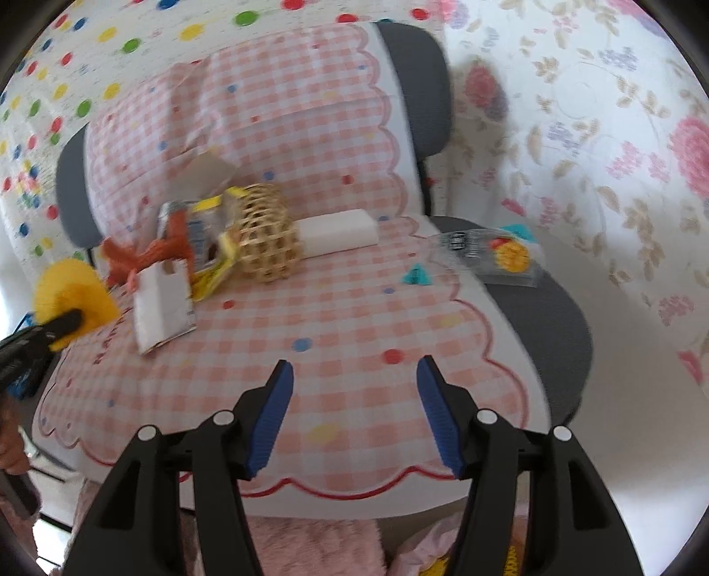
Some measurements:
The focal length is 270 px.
the white block located at (x=339, y=230) behind the wicker ball located at (x=266, y=243) (depth) - 74 mm.
depth at the small teal scrap located at (x=416, y=274) - 268 mm.
estimated depth of the white paper bag located at (x=161, y=305) - 231 mm.
depth of the chair located at (x=571, y=328) - 185 mm.
point (x=398, y=321) or point (x=329, y=207) farther away - Point (x=329, y=207).
point (x=250, y=380) depth (from camera) - 190 mm.
